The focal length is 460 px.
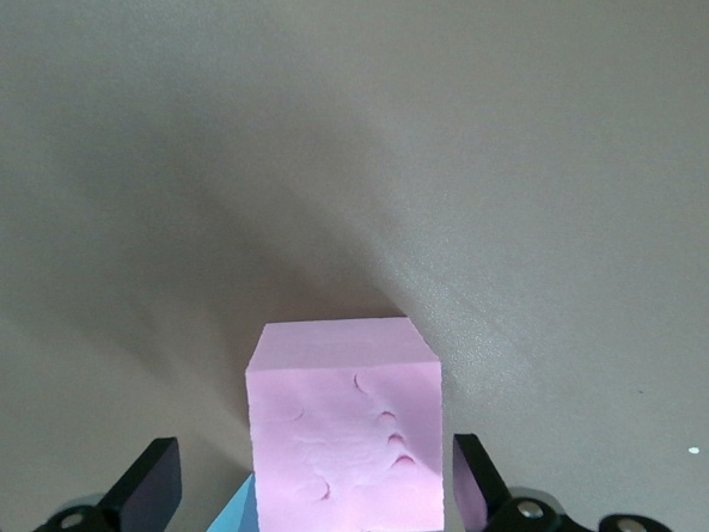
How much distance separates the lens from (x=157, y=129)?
185 mm

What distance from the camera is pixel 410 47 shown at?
0.615ft

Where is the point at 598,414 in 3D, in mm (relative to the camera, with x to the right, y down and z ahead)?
(113, 69, 213)

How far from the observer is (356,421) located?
14.6 centimetres

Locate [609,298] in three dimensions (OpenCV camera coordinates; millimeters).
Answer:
(113, 14, 206)

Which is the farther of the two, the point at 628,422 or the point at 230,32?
the point at 628,422

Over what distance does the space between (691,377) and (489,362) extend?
0.10 meters

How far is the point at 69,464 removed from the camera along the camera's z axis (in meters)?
0.20

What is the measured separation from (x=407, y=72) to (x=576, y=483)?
0.20 metres

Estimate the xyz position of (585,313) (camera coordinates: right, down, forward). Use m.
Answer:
(0.103, 0.021, 0.206)

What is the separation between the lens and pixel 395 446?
0.482 feet

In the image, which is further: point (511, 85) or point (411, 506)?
point (511, 85)

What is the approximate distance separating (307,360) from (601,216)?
0.14 meters

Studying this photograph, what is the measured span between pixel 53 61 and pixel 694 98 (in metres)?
0.26

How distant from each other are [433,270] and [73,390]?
0.17 meters

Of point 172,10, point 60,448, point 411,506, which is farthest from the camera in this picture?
point 60,448

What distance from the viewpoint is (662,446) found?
0.22m

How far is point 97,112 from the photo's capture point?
7.21 inches

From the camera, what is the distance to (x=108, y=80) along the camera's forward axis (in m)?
0.18

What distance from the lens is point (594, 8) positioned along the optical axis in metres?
0.19

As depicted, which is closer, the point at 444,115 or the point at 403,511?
the point at 403,511

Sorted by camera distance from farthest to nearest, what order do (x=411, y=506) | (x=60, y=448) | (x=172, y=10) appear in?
(x=60, y=448)
(x=172, y=10)
(x=411, y=506)

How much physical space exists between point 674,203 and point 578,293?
5.7cm
